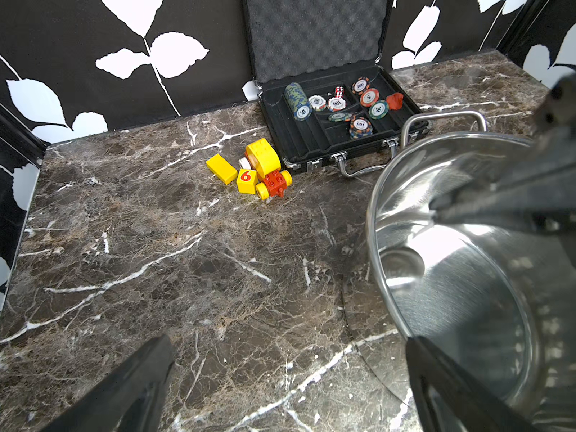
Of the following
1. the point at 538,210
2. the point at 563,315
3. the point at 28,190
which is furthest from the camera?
the point at 28,190

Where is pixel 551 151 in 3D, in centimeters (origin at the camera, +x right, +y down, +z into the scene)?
(13.4, -3.1, 12.2)

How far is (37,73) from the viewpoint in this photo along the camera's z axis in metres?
0.416

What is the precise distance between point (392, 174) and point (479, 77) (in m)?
0.572

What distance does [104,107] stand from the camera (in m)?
0.494

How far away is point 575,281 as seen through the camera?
271mm

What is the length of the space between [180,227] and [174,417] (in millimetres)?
235

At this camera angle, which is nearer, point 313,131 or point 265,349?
point 265,349

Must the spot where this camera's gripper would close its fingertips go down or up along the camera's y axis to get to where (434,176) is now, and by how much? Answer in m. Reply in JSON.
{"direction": "up", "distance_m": 0.095}

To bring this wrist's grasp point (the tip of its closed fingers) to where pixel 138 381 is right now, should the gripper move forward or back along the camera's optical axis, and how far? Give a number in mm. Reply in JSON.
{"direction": "back", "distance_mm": 21}

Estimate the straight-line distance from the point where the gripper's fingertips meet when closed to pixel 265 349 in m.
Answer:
0.246

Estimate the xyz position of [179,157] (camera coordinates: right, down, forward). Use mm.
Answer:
(-213, -107, 471)

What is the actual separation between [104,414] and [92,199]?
1.571ft

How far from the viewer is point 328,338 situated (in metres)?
0.319

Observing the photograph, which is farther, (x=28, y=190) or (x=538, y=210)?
(x=28, y=190)

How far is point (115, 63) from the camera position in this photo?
440 mm

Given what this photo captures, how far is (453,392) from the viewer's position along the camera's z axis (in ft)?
0.234

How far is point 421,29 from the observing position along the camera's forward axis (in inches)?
22.49

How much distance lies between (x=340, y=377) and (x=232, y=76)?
21.76 inches

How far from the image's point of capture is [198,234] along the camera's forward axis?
39.2cm

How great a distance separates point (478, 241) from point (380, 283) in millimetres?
266

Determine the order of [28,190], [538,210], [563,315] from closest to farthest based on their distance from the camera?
[538,210], [563,315], [28,190]

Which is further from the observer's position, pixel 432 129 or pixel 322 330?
pixel 432 129

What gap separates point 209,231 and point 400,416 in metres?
0.338

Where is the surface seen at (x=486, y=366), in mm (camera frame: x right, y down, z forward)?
(241, 171, 300)

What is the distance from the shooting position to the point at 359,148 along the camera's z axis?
43.6cm

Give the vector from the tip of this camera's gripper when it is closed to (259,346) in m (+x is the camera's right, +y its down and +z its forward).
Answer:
(-0.038, 0.109, 0.219)
